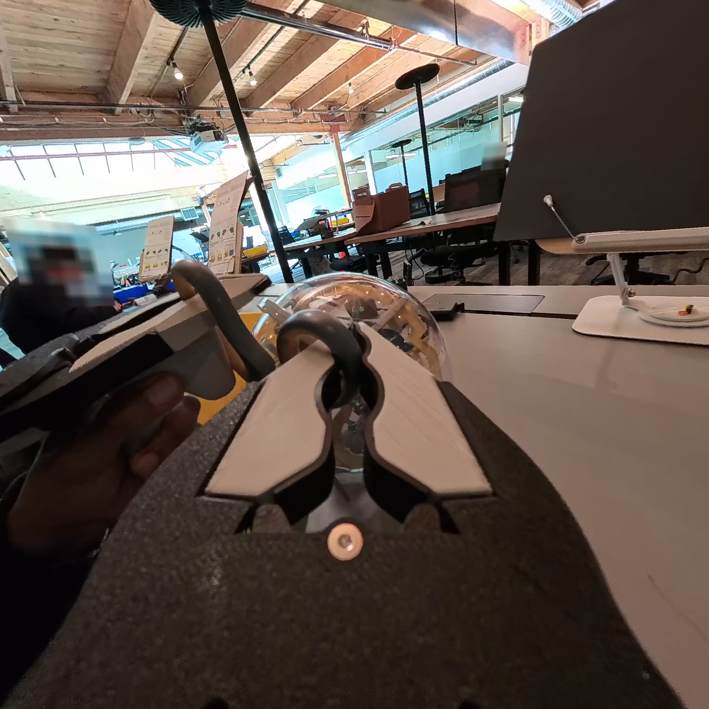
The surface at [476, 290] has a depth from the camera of 73.8 cm.
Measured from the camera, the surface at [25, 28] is 307.9 cm away.
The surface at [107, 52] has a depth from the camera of 370.6 cm.
